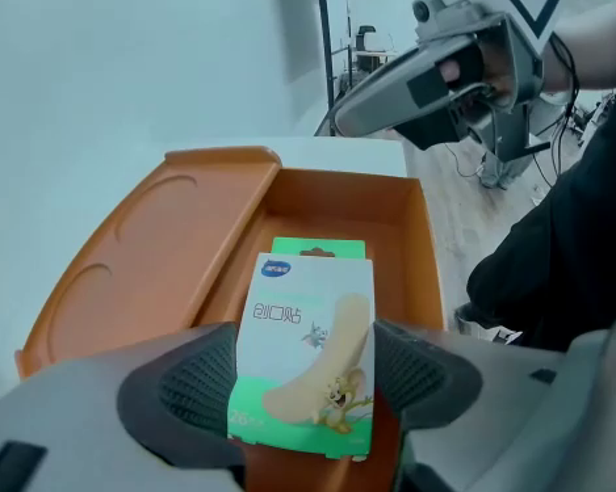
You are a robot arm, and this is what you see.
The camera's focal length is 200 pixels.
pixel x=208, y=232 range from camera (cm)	14.4
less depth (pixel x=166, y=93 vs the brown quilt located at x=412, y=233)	No brown quilt visible.
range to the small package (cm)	10.0
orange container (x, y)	x=346, y=205
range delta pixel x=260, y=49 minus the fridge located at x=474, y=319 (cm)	Not in view.
